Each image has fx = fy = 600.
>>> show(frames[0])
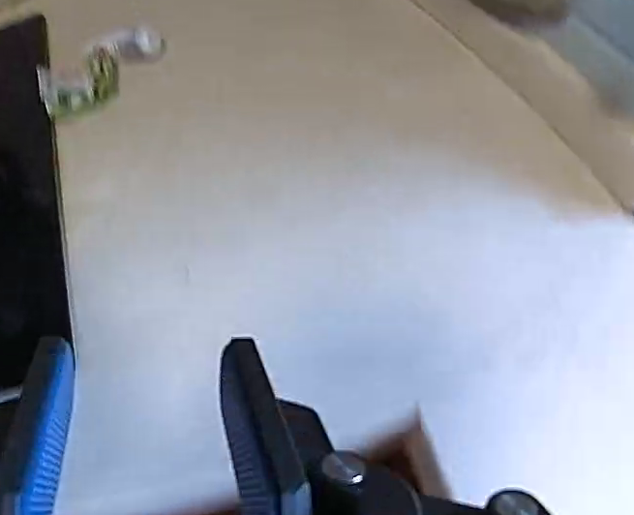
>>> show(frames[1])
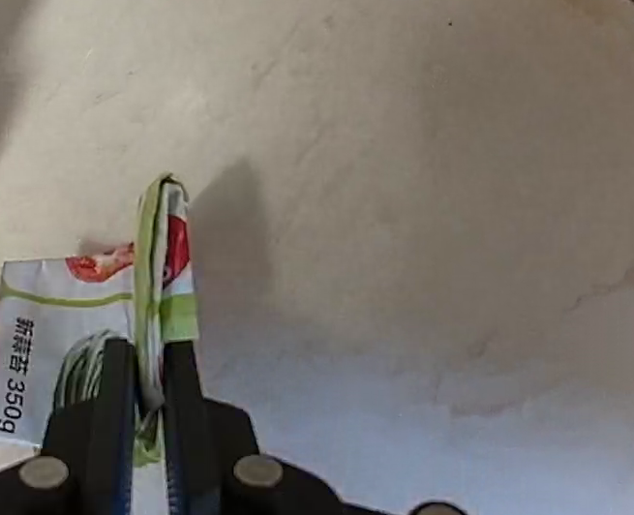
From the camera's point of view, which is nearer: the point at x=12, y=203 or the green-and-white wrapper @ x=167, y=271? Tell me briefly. Looks like the green-and-white wrapper @ x=167, y=271.
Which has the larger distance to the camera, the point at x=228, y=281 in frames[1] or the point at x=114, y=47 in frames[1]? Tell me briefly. Probably the point at x=114, y=47 in frames[1].
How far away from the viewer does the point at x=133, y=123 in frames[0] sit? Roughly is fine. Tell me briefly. Close to 0.40 metres.
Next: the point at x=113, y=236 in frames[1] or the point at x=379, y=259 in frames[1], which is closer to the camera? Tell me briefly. Looks like the point at x=379, y=259 in frames[1].
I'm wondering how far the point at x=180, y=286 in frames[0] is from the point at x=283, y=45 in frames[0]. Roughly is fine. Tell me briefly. approx 0.23 metres
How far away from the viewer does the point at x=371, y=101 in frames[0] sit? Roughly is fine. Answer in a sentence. That's 0.41 metres.
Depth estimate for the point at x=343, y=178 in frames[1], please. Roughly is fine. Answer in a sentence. I'd say 0.15 metres.
